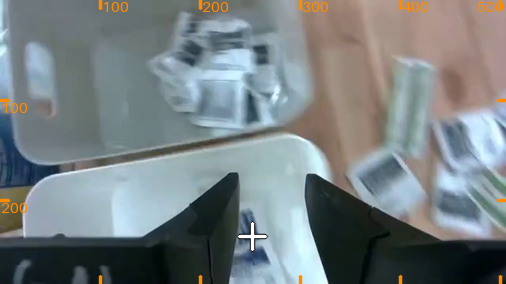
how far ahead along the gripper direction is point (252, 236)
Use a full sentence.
The along-axis distance from the fingertips to point (252, 236) works out to 7.8 cm.
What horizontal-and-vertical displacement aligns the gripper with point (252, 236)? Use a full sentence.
In the wrist camera view, aligning the jaws with point (252, 236) takes a move of 1.2 cm left and 9.0 cm down.
